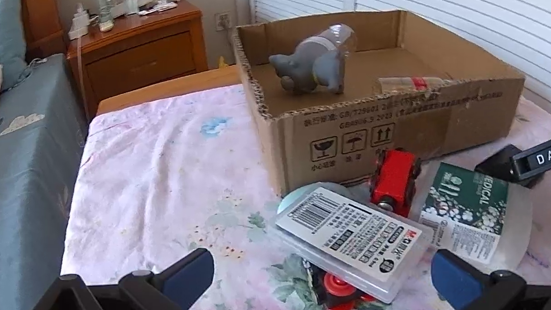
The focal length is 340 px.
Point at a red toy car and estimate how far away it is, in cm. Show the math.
Location: (398, 167)
Edge pixels: (374, 173), (414, 186)
Apparent size = sqrt((414 - 374)^2 + (186 - 173)^2) = 42 px
Physical size ≈ 2.8 cm
Depth = focal length * physical size / apparent size = 340 * 2.8 / 42 = 22.7 cm
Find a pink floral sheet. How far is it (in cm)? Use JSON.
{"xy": [171, 177], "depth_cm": 28.3}
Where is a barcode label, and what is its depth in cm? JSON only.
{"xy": [315, 212], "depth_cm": 20.7}
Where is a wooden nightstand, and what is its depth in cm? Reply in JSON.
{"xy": [146, 50], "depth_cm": 94.2}
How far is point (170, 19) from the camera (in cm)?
92.9
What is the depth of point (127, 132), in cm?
33.4
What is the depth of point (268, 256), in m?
0.224
